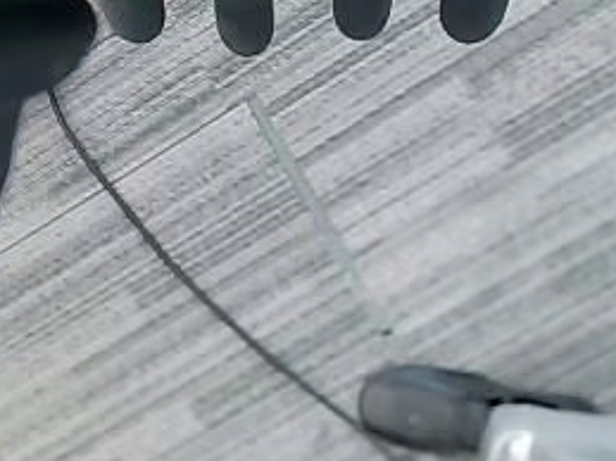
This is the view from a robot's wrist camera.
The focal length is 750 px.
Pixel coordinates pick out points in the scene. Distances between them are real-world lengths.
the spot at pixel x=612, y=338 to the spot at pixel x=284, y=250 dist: 24.4 centimetres
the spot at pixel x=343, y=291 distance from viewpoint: 58.5 centimetres
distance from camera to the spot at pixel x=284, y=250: 58.8 centimetres
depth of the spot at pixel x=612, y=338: 57.6 centimetres
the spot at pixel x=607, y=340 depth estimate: 57.6 centimetres
